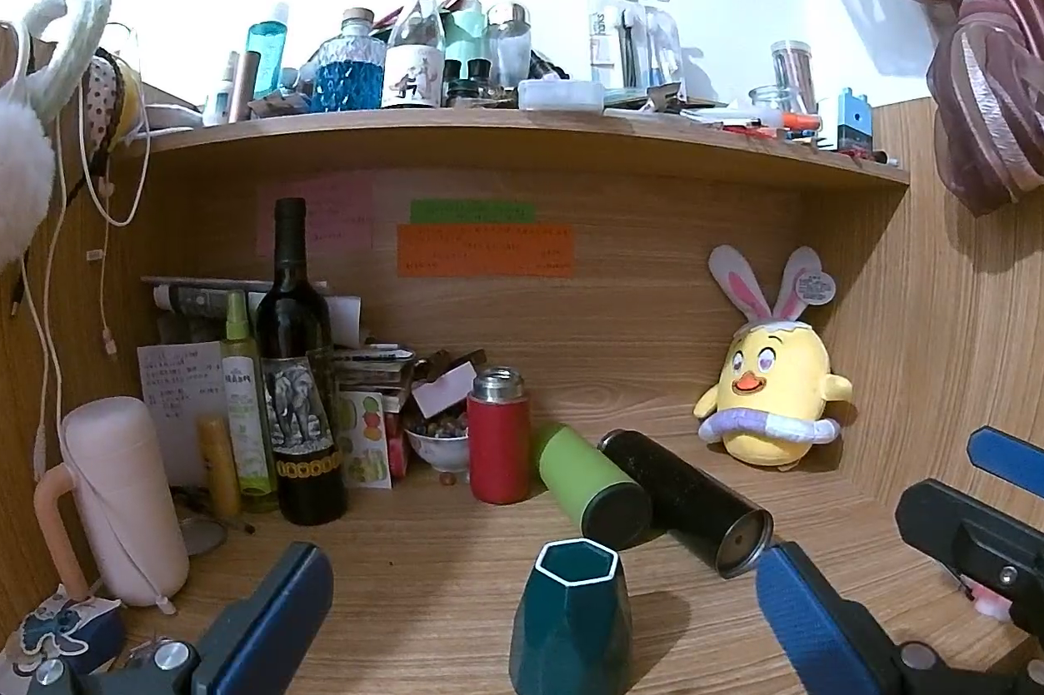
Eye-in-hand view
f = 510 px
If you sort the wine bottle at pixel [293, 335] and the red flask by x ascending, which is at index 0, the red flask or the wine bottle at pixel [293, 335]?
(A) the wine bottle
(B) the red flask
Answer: (A)
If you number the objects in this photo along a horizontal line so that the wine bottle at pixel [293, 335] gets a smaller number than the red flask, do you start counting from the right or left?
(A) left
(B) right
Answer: (A)
